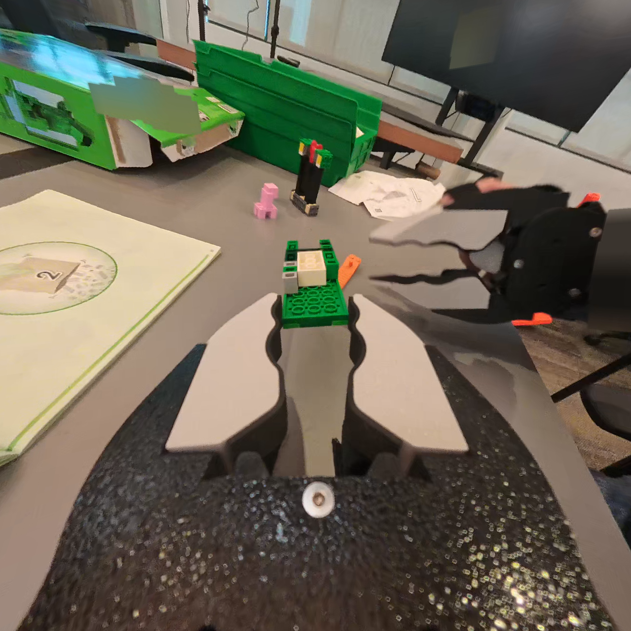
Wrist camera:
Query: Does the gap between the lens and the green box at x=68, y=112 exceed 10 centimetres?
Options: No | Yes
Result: Yes
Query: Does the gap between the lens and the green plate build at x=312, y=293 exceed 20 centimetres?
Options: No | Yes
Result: No
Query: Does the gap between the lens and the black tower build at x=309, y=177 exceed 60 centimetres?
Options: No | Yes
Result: No
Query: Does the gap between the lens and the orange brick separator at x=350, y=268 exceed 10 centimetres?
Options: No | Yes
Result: Yes
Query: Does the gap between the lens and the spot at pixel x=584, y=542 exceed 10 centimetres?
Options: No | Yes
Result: Yes
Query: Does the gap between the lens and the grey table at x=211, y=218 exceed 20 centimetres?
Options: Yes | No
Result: Yes
